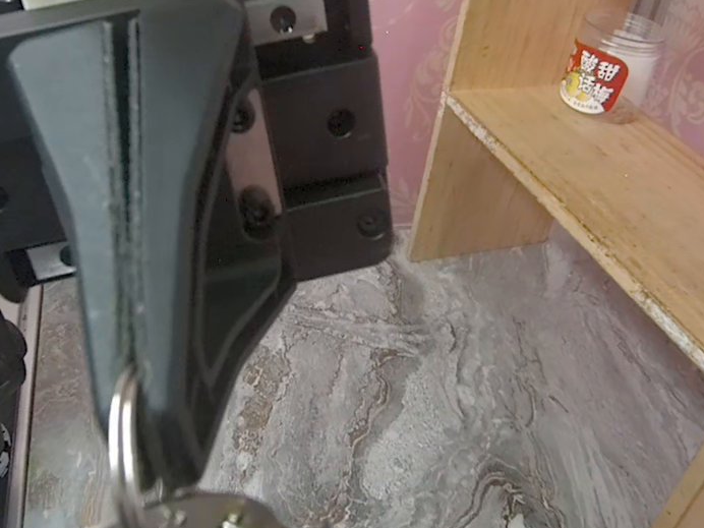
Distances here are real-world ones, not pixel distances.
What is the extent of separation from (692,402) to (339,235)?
2.247ft

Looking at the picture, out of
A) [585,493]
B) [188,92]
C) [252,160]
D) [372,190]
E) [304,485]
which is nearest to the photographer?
[188,92]

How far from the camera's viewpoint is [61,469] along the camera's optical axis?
570 millimetres

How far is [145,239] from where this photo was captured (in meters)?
0.097

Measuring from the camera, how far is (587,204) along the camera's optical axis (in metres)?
0.575

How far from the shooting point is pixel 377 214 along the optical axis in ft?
0.539

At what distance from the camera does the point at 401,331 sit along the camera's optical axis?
750mm

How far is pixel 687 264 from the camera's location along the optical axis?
53.3cm

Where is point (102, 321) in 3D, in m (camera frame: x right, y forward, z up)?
(-0.033, 0.090, -0.007)

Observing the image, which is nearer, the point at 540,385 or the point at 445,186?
the point at 540,385

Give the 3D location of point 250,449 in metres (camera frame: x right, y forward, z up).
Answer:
(-0.090, 0.614, -0.148)

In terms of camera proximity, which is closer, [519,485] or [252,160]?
[252,160]

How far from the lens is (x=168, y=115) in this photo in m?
0.111

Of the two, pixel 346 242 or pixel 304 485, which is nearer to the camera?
pixel 346 242

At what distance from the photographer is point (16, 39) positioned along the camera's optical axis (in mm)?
125

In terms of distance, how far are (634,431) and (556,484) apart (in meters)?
0.113

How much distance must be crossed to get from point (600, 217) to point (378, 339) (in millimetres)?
265

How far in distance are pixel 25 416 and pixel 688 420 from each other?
2.059 feet

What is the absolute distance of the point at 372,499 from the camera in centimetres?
59.9

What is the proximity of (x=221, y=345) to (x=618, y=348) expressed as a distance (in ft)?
2.408

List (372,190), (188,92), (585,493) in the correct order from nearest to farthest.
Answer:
(188,92) < (372,190) < (585,493)

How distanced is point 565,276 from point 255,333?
78.2 cm

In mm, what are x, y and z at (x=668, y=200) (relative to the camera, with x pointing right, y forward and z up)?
(270, 601, 54)
